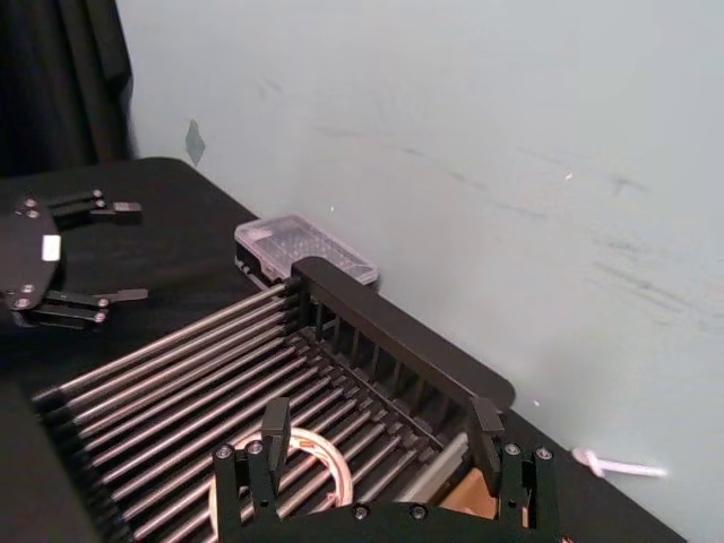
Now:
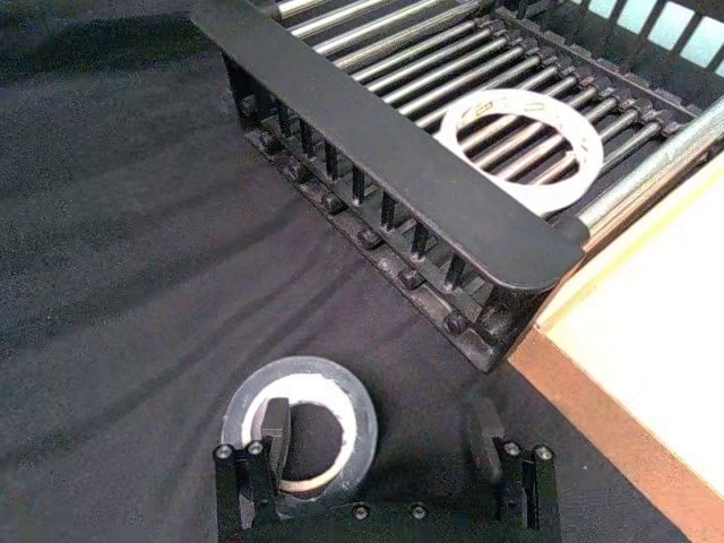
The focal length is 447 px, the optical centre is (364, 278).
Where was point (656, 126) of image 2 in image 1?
[413, 453]
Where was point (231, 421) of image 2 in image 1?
out of view
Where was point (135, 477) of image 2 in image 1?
out of view
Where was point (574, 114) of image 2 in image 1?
[336, 455]
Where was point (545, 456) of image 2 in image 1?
on the gripper
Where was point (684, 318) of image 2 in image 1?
out of view
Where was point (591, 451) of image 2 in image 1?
out of view
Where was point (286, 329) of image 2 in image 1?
out of view
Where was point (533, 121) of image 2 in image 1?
[309, 453]
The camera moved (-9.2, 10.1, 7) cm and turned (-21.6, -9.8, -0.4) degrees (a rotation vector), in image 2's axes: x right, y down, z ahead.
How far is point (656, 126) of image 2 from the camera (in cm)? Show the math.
In image 1: (413, 453)
Lens distortion: small
Corrected for the turn = (413, 453) rotated by (21.6, 9.8, 0.4) degrees = (487, 279)
Parallax in x = 487 - 656 = -169 px
Pixels from centre = 487 - 364 = 123 px
Depth = (focal length * move right - pixels from centre * move ahead) / parallax = (447 * (-9.2) - 123 * 7) / (-169) = (-4112.4 - 861) / (-169) = -4973.4 / (-169) = 29.4 cm
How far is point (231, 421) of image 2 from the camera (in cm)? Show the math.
In image 1: out of view, so can't triangulate
Depth by eye: about 17.0 cm
